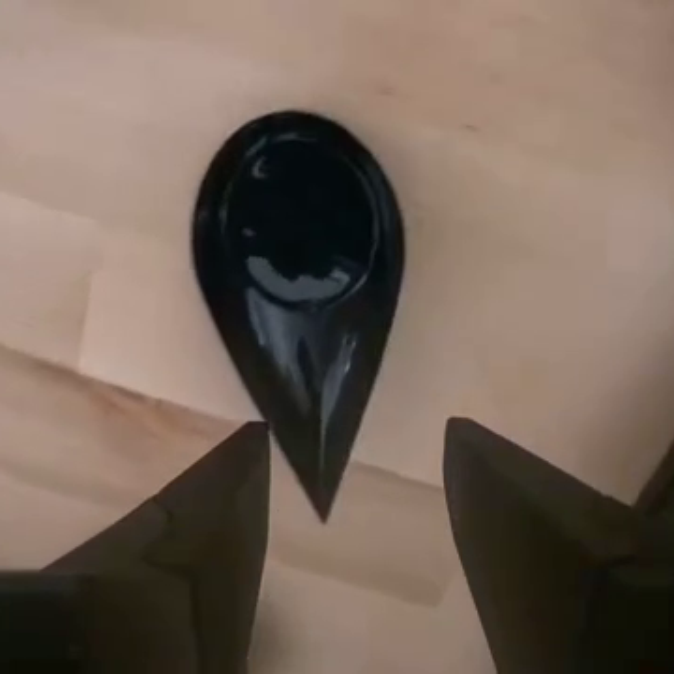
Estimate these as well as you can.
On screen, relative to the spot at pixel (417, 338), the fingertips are lower.
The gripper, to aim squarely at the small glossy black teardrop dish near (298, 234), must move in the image up.
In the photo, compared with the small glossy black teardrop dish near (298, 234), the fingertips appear lower.
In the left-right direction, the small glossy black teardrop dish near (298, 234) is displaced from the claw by 12 mm left.
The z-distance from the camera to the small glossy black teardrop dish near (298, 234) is 138 mm.
